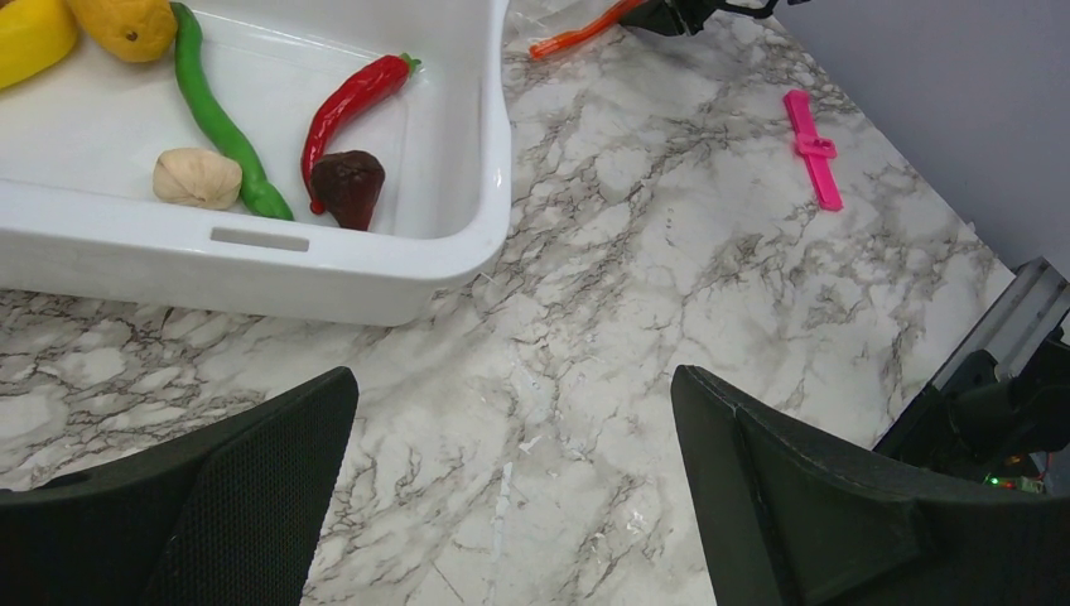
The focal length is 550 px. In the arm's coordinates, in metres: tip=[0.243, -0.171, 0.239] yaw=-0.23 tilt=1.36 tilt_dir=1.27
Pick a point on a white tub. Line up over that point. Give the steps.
White tub: at (101, 243)
Going straight down, the gripper lands at: (421, 498)
Offset right in the picture ≈ -0.145 m
Offset up in the picture ≈ 0.069 m
Picture right, in the arm's axes = (cos(yaw), sin(yaw)) = (cos(-0.23), sin(-0.23)) = (0.974, -0.228)
Picture up, in the arm's axes = (-sin(yaw), cos(yaw)) = (0.228, 0.974)
Move = offset right * picture right + offset up * picture up = -0.145 * (0.974, -0.228) + 0.069 * (0.228, 0.974) = (-0.125, 0.100) m
Target = tip + move = (0.243, -0.171) + (-0.125, 0.100) = (0.118, -0.071) m
Distance to move = sqrt((-0.125)^2 + 0.100^2) = 0.160 m
Lined up before moving (within 0.02 m)? 0.160 >= 0.02, so no
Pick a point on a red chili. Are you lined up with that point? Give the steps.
Red chili: at (380, 78)
Going straight down, the gripper lands at: (421, 498)
Offset right in the picture ≈ -0.065 m
Offset up in the picture ≈ 0.311 m
Picture right, in the arm's axes = (cos(yaw), sin(yaw)) = (cos(-0.23), sin(-0.23)) = (0.974, -0.228)
Picture up, in the arm's axes = (-sin(yaw), cos(yaw)) = (0.228, 0.974)
Move = offset right * picture right + offset up * picture up = -0.065 * (0.974, -0.228) + 0.311 * (0.228, 0.974) = (0.008, 0.318) m
Target = tip + move = (0.243, -0.171) + (0.008, 0.318) = (0.251, 0.147) m
Distance to move = sqrt(0.008^2 + 0.318^2) = 0.318 m
Lined up (within 0.02 m)? 0.318 >= 0.02, so no
